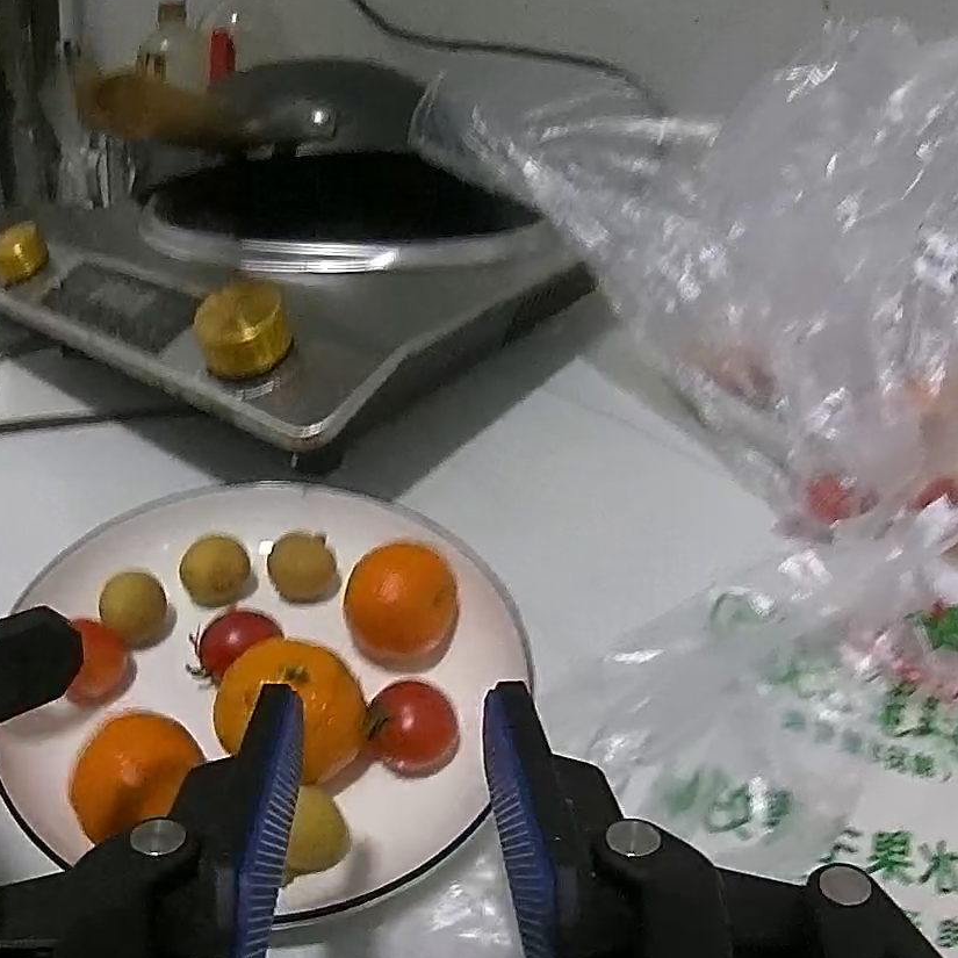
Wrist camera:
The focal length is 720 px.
Next, the distance between the plastic bags at (926, 801) and the tomato at (415, 726). I need it in centimeters. Number only.
20.2
What's the distance to the tomato at (415, 726) from the camera position? I need it in centimeters. Number only.
20.3
Please work out how wide the tomato at (415, 726) is. I need it in centimeters. Number only.
2.5
